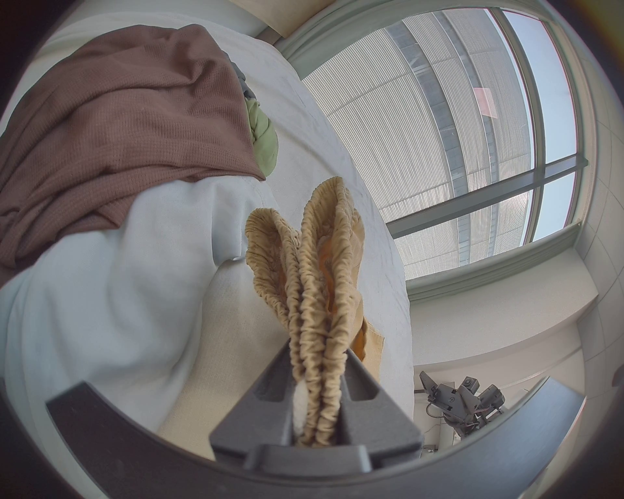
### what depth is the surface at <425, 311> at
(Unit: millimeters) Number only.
1699

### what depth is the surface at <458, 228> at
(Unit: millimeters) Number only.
1218

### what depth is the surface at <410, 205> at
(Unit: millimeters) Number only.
1261

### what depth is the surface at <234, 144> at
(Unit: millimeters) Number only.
153

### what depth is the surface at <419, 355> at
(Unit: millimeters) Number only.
1478

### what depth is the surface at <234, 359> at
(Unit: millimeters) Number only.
133

